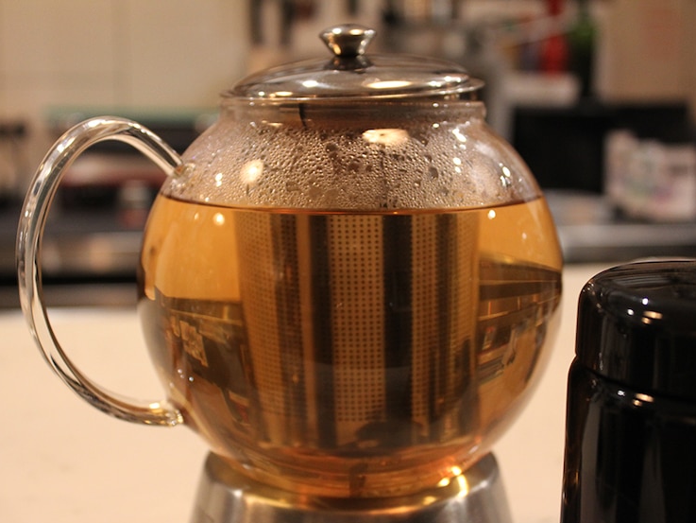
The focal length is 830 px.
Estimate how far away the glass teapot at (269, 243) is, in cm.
39.7
